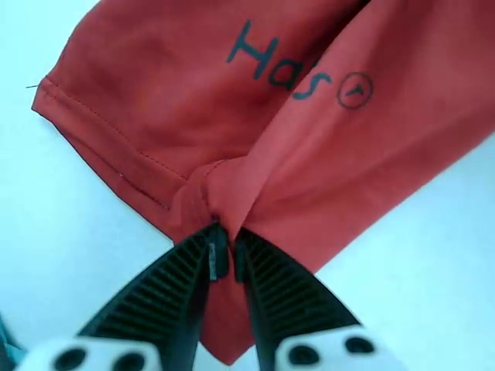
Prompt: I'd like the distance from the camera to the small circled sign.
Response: 13.7 cm

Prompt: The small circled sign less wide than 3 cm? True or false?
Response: True

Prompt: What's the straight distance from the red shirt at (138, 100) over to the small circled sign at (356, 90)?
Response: 9.9 cm

